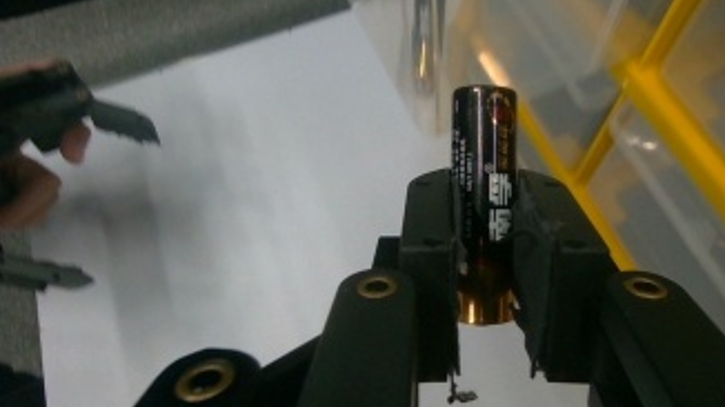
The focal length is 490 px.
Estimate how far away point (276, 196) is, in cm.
39.5
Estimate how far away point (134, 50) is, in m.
1.290
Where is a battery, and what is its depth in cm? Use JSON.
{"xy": [483, 103], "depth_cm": 8.7}
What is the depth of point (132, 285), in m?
0.361
